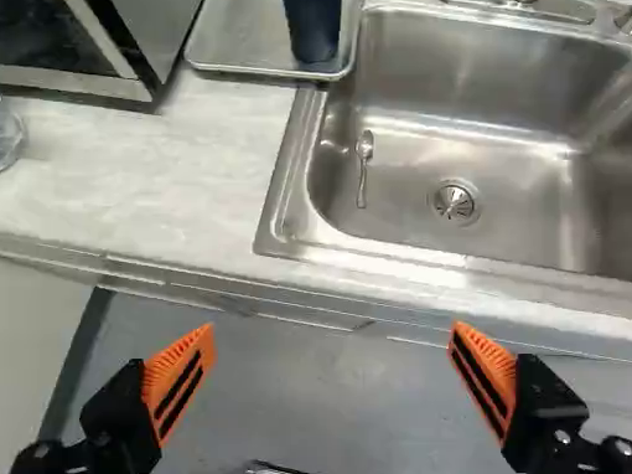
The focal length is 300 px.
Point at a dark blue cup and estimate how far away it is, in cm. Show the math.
Pixel: (309, 6)
Endpoints: (285, 8), (340, 8)
Size in pixels = 340 − 285 = 55 px
Real size ≈ 6.6 cm
Distance from the camera = focal length × real size / size in pixels = 300 × 6.6 / 55 = 36.0 cm
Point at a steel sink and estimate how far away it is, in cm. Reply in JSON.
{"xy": [452, 114], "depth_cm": 61.3}
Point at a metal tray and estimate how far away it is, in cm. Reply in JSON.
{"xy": [234, 32], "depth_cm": 43.0}
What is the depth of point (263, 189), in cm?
38.7
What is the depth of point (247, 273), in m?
0.360
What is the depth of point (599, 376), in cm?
63.1
